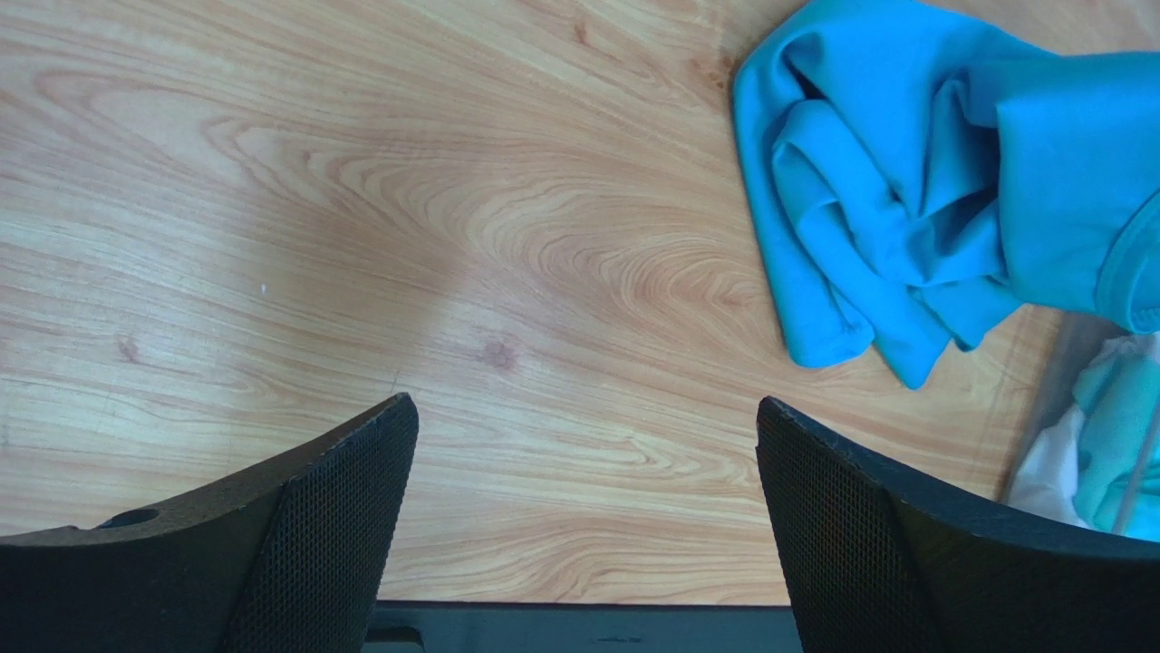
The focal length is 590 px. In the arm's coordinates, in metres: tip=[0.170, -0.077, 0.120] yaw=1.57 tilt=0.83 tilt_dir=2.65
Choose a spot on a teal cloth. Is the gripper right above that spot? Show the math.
Teal cloth: at (948, 148)
Going straight down, the gripper lands at: (465, 336)
Error right in the image ≈ 0.241 m
Error up in the image ≈ 0.088 m
Image right, in the arm's axes = (cos(yaw), sin(yaw)) = (cos(1.57), sin(1.57)) = (0.001, 1.000)
Image up, in the arm's axes = (-sin(yaw), cos(yaw)) = (-1.000, 0.001)
Move = error right × image right + error up × image up = 0.241 × (0.001, 1.000) + 0.088 × (-1.000, 0.001) = (-0.088, 0.241) m
Goal = tip + move = (0.170, -0.077) + (-0.088, 0.241) = (0.082, 0.164) m
Distance to move = √((-0.088)² + 0.241²) = 0.257 m
Lined up (within 0.02 m)? 0.257 ≥ 0.02, so no
